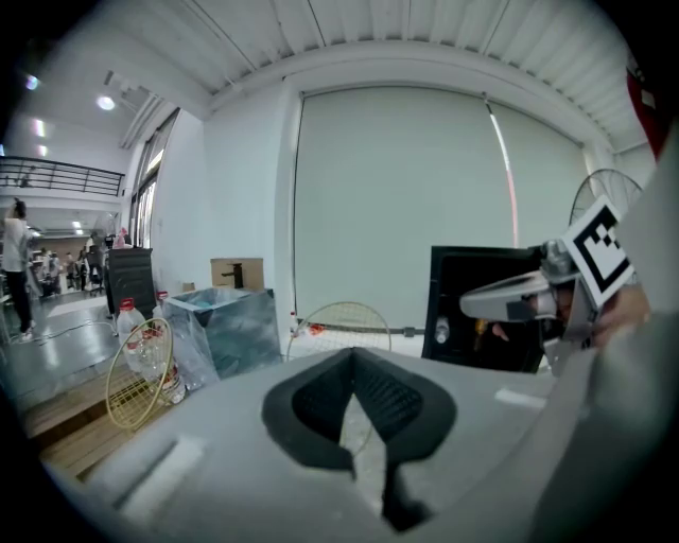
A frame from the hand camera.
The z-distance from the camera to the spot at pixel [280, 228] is 105.0 cm.
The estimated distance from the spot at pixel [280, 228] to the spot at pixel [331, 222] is 36.4 cm.
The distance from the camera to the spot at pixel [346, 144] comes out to 103.3 cm.
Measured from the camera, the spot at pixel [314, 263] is 117.9 cm away.
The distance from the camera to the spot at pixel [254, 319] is 81.3 cm.
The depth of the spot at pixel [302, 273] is 120.5 cm.
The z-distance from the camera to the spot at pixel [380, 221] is 105.8 cm.
